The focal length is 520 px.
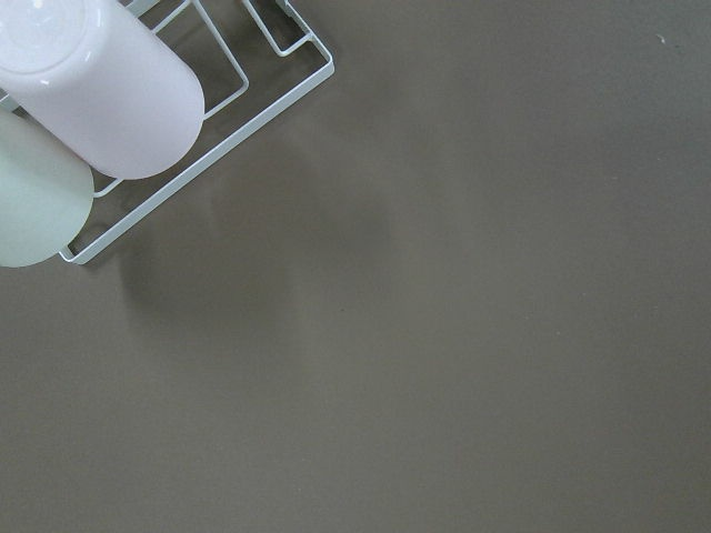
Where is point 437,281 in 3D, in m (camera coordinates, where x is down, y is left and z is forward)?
(0.008, -0.054, 0.341)

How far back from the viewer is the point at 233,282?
0.350 meters

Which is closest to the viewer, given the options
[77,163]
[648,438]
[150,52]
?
[150,52]

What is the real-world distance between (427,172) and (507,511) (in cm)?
22.3

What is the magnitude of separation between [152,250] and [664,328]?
34.2 cm

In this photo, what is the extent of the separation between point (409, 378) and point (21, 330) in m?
0.268

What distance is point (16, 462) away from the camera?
344mm

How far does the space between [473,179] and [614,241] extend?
0.100 meters

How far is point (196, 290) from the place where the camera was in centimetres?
35.2

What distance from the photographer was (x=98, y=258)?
35.9cm

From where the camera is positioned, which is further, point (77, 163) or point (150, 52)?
point (77, 163)

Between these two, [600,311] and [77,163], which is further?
[600,311]

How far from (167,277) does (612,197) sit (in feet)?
0.996

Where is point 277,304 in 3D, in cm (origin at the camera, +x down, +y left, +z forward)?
(2.4, 5.3, 34.7)

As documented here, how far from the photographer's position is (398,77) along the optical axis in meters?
0.362

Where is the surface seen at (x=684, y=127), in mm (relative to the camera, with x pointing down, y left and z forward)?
(-95, -220, 344)

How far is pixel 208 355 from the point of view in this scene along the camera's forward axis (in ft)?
1.132

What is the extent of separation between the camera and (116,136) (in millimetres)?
239

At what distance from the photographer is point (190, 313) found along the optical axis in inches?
13.77

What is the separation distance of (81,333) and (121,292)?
0.127ft

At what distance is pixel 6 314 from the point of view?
358mm

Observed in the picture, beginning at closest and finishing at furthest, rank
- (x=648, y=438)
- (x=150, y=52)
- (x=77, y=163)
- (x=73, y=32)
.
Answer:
(x=73, y=32)
(x=150, y=52)
(x=77, y=163)
(x=648, y=438)
